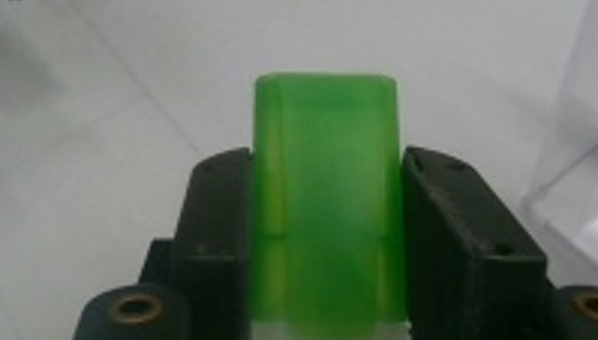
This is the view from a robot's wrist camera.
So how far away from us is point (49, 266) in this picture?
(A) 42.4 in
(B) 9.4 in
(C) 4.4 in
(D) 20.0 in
B
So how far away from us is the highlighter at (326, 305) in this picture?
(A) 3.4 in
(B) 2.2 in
A
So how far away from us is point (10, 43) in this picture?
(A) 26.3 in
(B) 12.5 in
B
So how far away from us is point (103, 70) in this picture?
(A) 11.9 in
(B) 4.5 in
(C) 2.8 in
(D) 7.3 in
A
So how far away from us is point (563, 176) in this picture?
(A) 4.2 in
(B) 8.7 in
B
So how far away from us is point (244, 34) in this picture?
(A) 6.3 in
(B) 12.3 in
B
